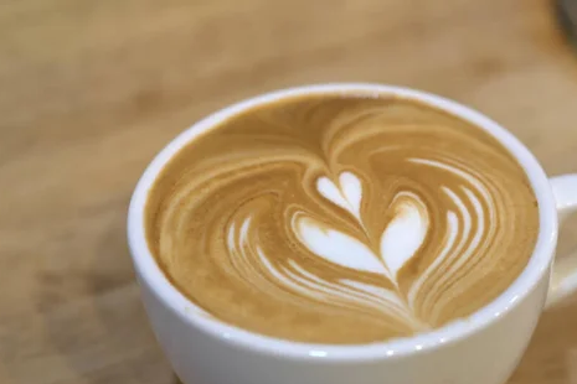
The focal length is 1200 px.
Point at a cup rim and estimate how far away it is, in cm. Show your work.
Pixel: (344, 351)
Edge pixels: (132, 247), (556, 232)
Size in pixels = √((556 - 132)² + (247 - 232)²) = 424 px
Physical size ≈ 8.9 cm
Distance from the camera = focal length · physical size / size in pixels = 1200 · 8.9 / 424 = 25.2 cm
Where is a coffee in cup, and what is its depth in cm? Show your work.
Pixel: (341, 218)
Edge pixels: (148, 222), (535, 214)
Size in pixels = √((535 - 148)² + (222 - 214)²) = 387 px
Physical size ≈ 8.9 cm
Distance from the camera = focal length · physical size / size in pixels = 1200 · 8.9 / 387 = 27.6 cm
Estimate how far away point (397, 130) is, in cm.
30.3
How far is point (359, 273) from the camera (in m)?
0.266
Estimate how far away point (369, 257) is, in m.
0.270
